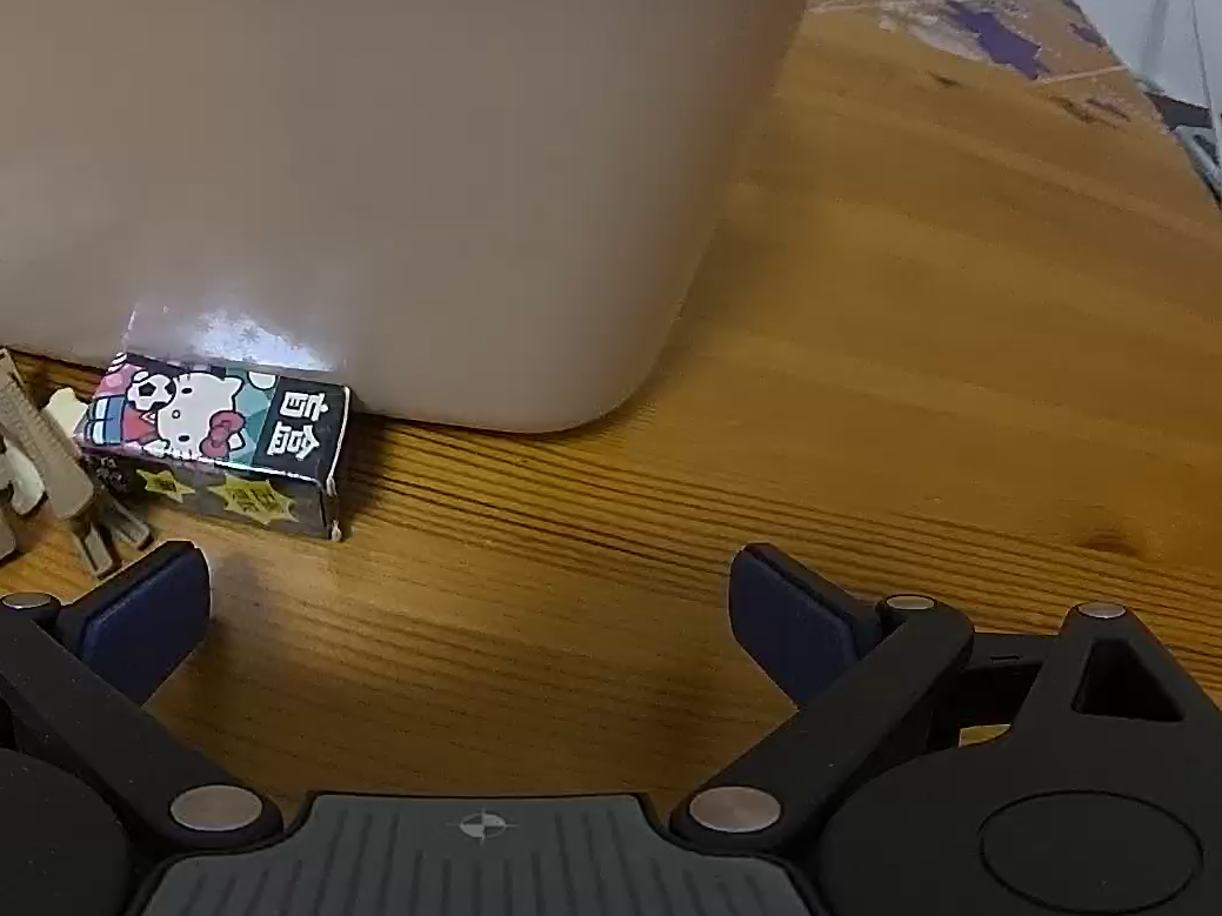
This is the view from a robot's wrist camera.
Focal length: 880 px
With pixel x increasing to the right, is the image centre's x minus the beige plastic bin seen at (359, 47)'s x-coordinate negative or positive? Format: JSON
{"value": "positive"}

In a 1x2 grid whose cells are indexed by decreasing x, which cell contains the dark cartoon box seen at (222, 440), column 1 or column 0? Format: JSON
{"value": "column 1"}

